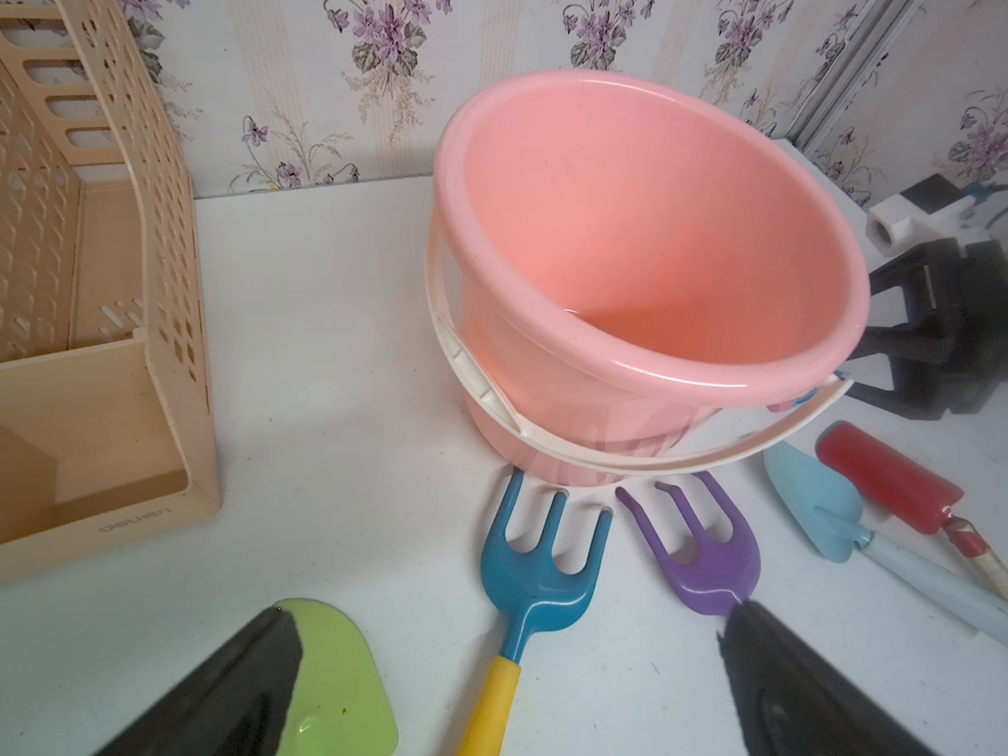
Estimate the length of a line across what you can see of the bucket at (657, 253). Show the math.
Actual span ≈ 22.2 cm
Opposite edges: (429, 298), (855, 238)
Span in the image = √((855 − 429)² + (298 − 238)²) = 430 px
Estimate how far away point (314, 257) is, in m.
0.40
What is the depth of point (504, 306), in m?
0.17
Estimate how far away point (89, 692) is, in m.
0.22
